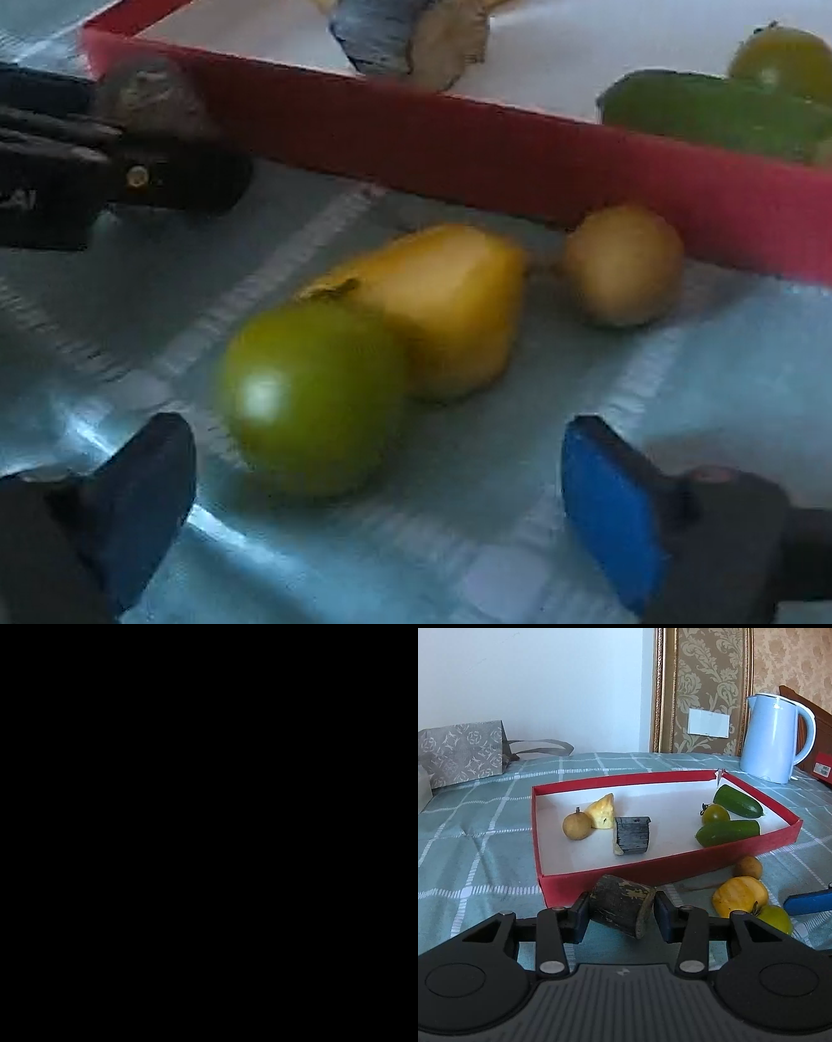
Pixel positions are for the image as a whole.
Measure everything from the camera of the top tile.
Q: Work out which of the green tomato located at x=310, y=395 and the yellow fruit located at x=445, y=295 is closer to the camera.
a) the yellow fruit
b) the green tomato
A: b
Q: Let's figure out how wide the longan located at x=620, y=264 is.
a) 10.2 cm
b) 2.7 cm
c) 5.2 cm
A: b
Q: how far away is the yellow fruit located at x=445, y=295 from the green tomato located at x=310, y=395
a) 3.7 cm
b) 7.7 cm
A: a
